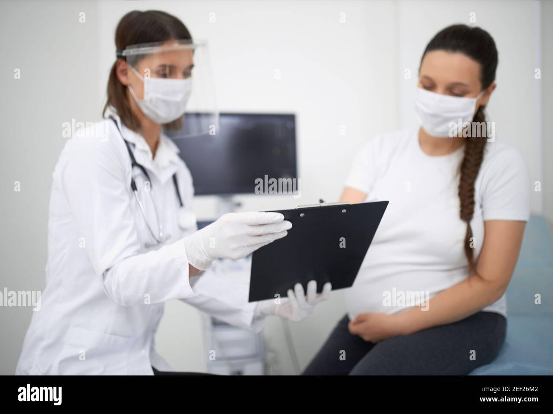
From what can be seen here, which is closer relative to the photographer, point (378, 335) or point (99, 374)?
point (99, 374)

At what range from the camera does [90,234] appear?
33.1 inches

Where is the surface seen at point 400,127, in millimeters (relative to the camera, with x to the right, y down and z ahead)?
(602, -386, 1933)

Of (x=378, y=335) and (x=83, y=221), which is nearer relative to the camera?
(x=83, y=221)

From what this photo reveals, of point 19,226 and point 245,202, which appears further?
point 245,202

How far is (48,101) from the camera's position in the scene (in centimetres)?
136

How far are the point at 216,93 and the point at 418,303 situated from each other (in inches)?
57.3

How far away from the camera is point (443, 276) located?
1091 millimetres

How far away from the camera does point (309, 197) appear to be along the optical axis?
6.84 ft

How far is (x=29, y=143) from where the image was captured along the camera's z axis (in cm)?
131

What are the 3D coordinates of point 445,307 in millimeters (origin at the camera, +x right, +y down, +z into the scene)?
(438, 261, 1030)

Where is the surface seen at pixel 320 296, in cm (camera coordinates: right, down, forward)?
(12, 24, 105)

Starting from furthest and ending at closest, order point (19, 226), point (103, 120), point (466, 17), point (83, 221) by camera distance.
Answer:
1. point (466, 17)
2. point (19, 226)
3. point (103, 120)
4. point (83, 221)

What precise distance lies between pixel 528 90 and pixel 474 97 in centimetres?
64

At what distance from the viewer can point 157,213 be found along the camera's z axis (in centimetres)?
105

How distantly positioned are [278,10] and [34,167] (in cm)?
116

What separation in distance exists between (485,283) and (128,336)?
911 millimetres

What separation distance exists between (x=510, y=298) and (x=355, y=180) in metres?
0.72

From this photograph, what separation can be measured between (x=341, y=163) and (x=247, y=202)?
0.53 metres

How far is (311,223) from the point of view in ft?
2.76

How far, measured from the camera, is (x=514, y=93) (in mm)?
1583

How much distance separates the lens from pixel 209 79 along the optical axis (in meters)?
1.35

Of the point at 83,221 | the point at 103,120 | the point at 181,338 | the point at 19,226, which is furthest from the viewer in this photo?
the point at 181,338
